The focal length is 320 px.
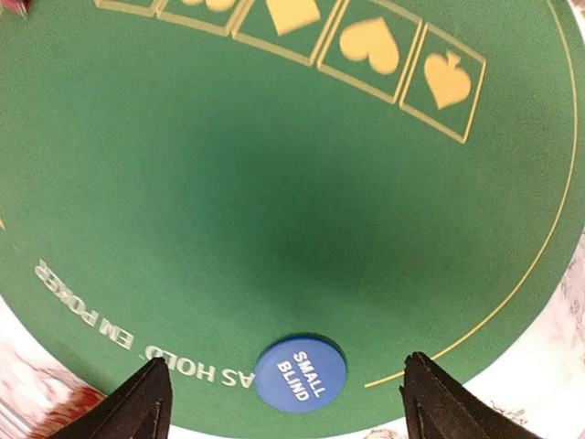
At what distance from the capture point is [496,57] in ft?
0.47

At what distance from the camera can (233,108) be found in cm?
14.1

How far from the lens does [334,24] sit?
139 millimetres

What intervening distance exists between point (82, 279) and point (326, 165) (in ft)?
0.46

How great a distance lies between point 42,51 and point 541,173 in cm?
31.6

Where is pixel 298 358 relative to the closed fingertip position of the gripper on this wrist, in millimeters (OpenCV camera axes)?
(6, 20, 57)

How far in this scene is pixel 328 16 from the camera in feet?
0.45

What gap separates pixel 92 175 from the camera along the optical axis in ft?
0.46

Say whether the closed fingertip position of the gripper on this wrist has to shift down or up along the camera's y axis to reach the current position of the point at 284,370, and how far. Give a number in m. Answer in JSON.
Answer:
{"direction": "down", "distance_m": 0.028}

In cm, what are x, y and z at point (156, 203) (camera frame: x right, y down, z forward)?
(-6.2, -0.7, 14.3)

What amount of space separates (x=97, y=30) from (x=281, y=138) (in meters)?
0.12

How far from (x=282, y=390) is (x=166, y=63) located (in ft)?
0.59

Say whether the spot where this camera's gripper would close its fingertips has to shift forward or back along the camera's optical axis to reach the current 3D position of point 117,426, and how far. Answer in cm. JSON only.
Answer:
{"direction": "back", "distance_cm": 3.6}

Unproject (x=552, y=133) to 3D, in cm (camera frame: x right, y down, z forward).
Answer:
(17.6, -5.5, 15.0)

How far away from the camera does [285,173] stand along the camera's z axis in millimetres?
145

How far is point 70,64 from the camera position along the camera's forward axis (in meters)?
0.13

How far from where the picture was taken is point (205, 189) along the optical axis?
0.472 ft

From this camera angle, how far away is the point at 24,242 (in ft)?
0.46

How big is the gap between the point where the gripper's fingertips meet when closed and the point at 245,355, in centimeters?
6.5

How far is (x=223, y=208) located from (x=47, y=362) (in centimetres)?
16.1

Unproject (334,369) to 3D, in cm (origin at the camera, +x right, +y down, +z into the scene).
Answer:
(2.6, 8.0, 15.2)

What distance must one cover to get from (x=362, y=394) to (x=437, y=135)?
14.8 centimetres
